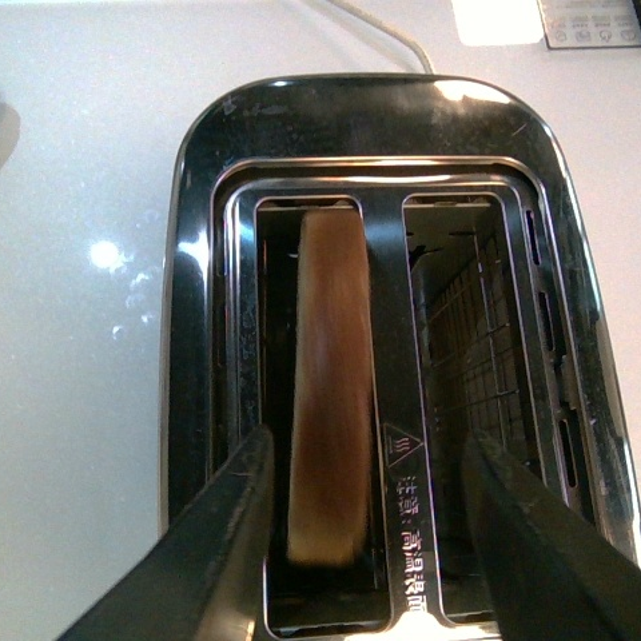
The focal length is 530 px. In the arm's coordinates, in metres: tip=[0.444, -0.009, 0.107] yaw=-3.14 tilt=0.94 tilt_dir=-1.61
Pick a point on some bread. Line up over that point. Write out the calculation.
Bread: pixel (330, 387)
Where the gripper would land: (341, 482)
Error right in the picture ≈ -0.004 m
Error up in the picture ≈ 0.026 m
Picture right, in the arm's axes = (cos(yaw), sin(yaw)) = (cos(-3.14), sin(-3.14)) = (-1.000, -0.002)
Picture up, in the arm's axes = (-sin(yaw), cos(yaw)) = (0.002, -1.000)
Move = error right × picture right + error up × picture up = -0.004 × (-1.000, -0.002) + 0.026 × (0.002, -1.000) = (0.004, -0.026) m
Goal = tip + move = (0.444, -0.009) + (0.004, -0.026) = (0.448, -0.035) m
Distance to move = √(0.004² + (-0.026)²) = 0.026 m
Lined up to begin with (within 0.02 m)? 0.026 ≥ 0.02, so no
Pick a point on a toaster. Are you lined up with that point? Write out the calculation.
Toaster: pixel (204, 187)
Where the gripper would land: (341, 482)
Error right in the picture ≈ -0.050 m
Error up in the picture ≈ 0.101 m
Picture right, in the arm's axes = (cos(yaw), sin(yaw)) = (cos(-3.14), sin(-3.14)) = (-1.000, -0.002)
Picture up, in the arm's axes = (-sin(yaw), cos(yaw)) = (0.002, -1.000)
Move = error right × picture right + error up × picture up = -0.050 × (-1.000, -0.002) + 0.101 × (0.002, -1.000) = (0.050, -0.101) m
Goal = tip + move = (0.444, -0.009) + (0.050, -0.101) = (0.494, -0.110) m
Distance to move = √(0.050² + (-0.101)²) = 0.113 m
Lined up (within 0.02 m)? 0.113 ≥ 0.02, so no
